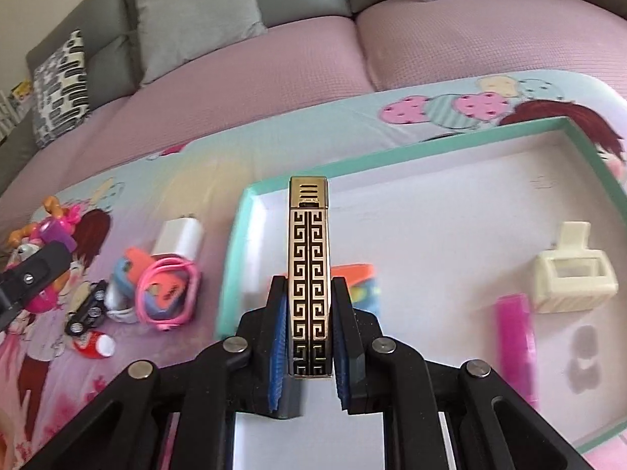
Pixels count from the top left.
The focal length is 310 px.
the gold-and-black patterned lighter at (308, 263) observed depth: 0.114 metres
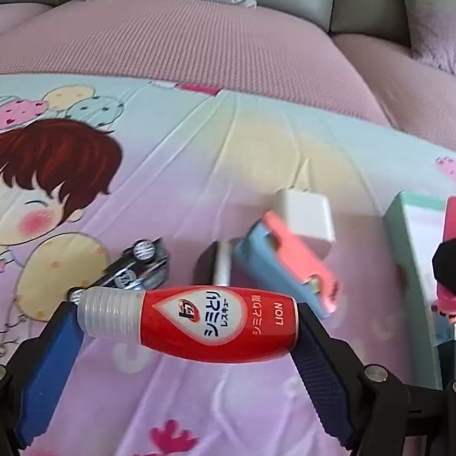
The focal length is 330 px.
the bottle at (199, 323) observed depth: 0.102 metres
